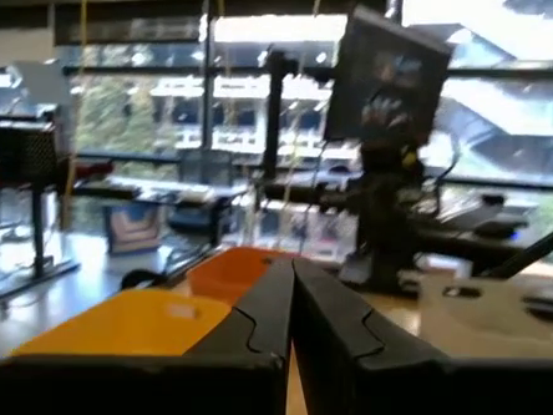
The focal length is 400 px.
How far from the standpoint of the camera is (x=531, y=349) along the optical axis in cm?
42.5

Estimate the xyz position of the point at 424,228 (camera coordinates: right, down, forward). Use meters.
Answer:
(0.360, 0.052, 1.009)

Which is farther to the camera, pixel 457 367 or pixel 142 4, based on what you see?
pixel 142 4

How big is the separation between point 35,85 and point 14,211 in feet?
3.874

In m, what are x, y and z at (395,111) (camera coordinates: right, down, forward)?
(0.331, -0.269, 1.145)

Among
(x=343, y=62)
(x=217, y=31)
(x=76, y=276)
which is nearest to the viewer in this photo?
(x=343, y=62)

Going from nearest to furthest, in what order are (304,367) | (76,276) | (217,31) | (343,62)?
(304,367)
(343,62)
(76,276)
(217,31)

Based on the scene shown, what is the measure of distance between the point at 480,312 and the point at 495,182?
8.420 ft

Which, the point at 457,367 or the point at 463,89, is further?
the point at 463,89

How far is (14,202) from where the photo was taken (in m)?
3.581

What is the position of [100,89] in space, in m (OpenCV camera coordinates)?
(-1.589, -1.065, 3.534)

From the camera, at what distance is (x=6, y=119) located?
7.427ft

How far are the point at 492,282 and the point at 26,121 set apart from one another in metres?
2.466

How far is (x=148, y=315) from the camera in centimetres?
48.0

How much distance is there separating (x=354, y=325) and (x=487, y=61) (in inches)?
124.44

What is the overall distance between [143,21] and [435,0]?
7.488 ft

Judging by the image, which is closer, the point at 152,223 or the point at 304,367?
the point at 304,367

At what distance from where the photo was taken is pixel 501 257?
916mm

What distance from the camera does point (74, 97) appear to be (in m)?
3.539

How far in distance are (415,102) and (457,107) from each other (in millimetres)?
1871

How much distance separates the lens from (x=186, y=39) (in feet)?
10.856

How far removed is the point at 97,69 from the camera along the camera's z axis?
11.502ft

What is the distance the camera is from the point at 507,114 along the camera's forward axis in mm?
2762
